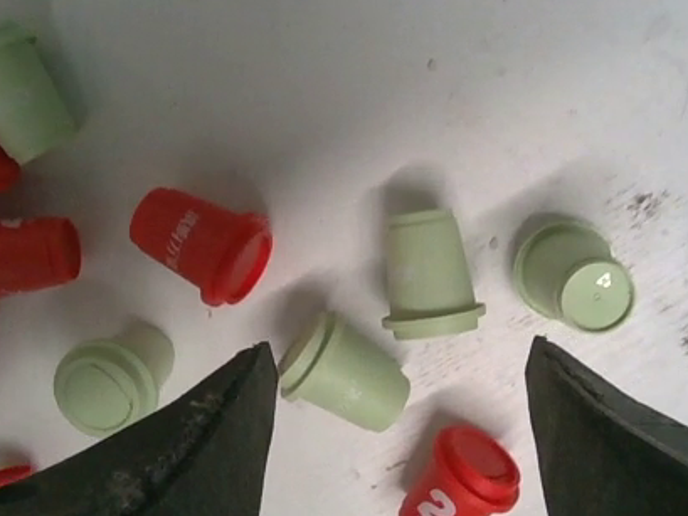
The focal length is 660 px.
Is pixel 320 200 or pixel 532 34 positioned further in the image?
pixel 320 200

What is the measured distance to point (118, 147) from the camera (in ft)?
0.818

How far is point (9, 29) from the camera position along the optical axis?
223 mm

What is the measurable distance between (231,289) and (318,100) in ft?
0.245

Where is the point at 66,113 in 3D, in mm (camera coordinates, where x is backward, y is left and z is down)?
(-238, 100, -52)

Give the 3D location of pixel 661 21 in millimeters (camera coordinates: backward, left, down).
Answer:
(-219, -108, -81)

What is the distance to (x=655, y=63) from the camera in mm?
222

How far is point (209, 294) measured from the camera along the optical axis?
0.226 m

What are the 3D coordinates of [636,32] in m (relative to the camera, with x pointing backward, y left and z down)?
(-0.221, -0.100, -0.077)

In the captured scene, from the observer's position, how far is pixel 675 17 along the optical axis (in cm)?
21.8

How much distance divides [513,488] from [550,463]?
4.89 inches

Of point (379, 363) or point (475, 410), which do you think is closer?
point (379, 363)

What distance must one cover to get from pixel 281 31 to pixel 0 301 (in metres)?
0.156

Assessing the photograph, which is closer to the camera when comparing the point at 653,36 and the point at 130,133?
the point at 653,36

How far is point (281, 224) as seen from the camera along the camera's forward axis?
24.9cm

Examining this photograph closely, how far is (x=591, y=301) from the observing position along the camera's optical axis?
0.201 metres

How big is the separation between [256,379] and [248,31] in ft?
0.492

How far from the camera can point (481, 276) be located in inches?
9.62

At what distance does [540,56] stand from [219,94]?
11.5cm

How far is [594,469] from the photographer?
0.095 meters

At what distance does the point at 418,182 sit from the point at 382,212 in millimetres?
17
